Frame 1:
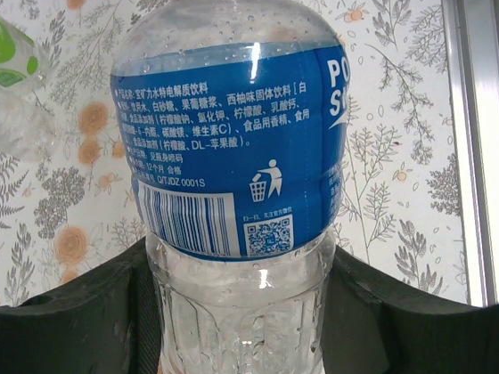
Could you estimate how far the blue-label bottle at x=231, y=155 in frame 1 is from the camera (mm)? The blue-label bottle at x=231, y=155 in frame 1 sits about 71 millimeters away.
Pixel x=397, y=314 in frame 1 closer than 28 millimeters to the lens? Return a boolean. false
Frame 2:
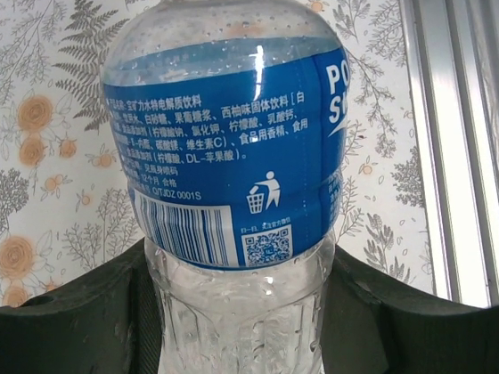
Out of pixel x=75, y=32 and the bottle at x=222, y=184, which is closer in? The nearer one is the bottle at x=222, y=184.
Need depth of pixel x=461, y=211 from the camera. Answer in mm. Around 299 millimeters.
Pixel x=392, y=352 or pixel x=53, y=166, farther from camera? That's pixel x=53, y=166.
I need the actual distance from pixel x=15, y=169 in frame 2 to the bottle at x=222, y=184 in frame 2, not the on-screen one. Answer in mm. About 351 millimeters, straight-line.
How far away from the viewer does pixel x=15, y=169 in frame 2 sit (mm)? Maybe 342 millimeters.
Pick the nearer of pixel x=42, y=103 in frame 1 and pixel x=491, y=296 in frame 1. It's pixel x=491, y=296 in frame 1.
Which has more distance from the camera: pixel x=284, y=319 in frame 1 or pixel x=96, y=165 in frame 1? It's pixel x=96, y=165 in frame 1.
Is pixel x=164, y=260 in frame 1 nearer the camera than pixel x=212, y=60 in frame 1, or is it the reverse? Pixel x=212, y=60 in frame 1 is closest.
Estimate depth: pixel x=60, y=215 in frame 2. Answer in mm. The camera is 329 millimeters from pixel x=60, y=215 in frame 2.
